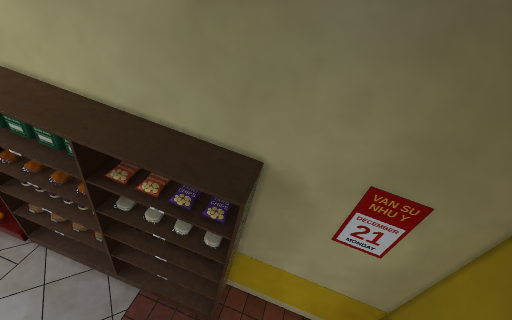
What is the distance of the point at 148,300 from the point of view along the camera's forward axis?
7.740 ft

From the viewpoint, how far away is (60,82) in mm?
1607

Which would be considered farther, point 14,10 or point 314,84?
point 14,10

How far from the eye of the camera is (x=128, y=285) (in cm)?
241.8

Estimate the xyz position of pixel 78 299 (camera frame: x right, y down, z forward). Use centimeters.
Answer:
(-160.3, 126.0, 225.1)

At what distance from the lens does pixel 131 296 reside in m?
2.355

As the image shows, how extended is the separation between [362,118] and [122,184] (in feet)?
4.701

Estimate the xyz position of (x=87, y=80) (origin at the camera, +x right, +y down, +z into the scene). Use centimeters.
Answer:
(-103.4, -48.8, 153.0)

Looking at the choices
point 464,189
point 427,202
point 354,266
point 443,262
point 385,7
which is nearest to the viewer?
point 385,7

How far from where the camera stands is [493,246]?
54.04 inches

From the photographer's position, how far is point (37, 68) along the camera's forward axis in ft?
5.229

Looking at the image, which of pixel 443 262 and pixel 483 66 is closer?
pixel 483 66

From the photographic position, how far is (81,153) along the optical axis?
56.02 inches

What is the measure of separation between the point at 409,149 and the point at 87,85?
186.6 cm

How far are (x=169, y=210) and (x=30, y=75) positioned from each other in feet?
4.301

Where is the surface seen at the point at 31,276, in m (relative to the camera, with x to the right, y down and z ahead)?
(-2.078, 1.078, 2.307)

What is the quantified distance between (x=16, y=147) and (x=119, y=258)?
1.115 m

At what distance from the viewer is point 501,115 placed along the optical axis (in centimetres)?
99.7

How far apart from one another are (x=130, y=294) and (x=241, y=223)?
169.8cm

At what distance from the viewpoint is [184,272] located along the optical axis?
83.97 inches

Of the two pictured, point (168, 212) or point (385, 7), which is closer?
point (385, 7)

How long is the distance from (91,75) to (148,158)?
2.222 ft

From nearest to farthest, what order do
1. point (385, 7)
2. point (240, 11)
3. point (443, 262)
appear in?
point (385, 7), point (240, 11), point (443, 262)
